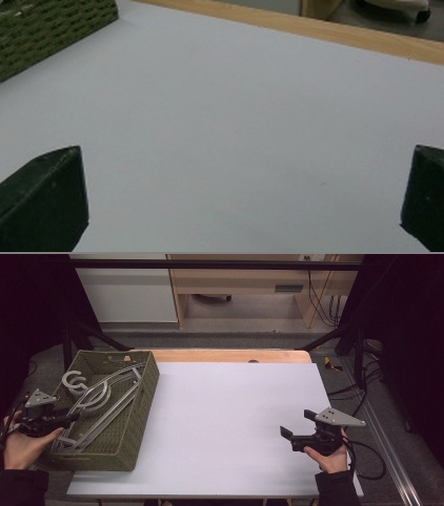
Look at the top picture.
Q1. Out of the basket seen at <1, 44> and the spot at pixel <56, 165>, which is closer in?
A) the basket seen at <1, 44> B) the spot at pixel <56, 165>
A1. B

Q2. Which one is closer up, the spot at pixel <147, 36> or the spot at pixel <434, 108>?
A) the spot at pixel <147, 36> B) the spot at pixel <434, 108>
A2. B

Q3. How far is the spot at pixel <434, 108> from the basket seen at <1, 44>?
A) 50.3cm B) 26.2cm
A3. A

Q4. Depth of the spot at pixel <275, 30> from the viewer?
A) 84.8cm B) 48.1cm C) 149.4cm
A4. B

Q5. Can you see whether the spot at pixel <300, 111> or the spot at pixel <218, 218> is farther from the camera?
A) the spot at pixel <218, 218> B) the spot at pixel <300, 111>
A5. B

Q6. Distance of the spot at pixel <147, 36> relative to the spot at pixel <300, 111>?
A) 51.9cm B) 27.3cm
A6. B

